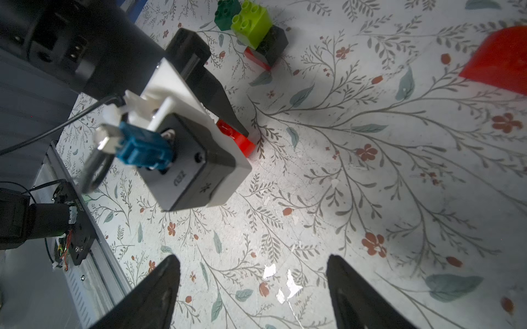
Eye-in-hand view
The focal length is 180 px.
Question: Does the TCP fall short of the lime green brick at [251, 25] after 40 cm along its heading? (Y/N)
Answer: N

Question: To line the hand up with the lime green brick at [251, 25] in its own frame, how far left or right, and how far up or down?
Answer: left: 0.6 cm and up: 12.0 cm

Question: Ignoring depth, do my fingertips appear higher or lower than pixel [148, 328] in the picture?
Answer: higher

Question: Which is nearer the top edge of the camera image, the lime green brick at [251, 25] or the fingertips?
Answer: the lime green brick at [251, 25]

